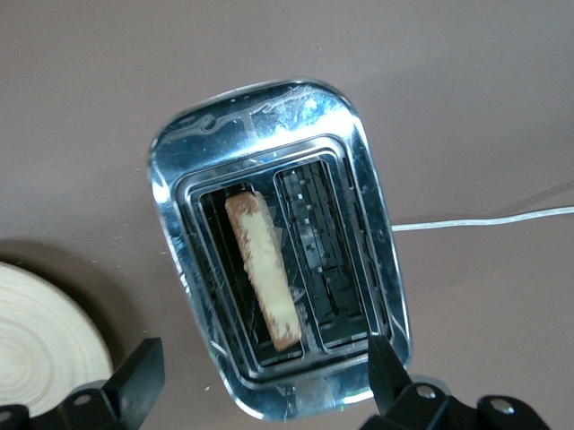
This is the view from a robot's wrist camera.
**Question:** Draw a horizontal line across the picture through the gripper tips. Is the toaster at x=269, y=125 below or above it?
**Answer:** Above

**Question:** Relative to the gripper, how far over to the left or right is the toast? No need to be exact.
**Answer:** Right by 3 mm

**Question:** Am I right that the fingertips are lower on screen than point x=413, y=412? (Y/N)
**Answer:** N

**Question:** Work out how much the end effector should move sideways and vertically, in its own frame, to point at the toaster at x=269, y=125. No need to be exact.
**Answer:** Left by 1 mm and up by 111 mm

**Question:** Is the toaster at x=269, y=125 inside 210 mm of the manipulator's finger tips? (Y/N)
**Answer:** Y

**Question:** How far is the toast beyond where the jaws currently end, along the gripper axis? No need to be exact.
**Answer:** 55 mm

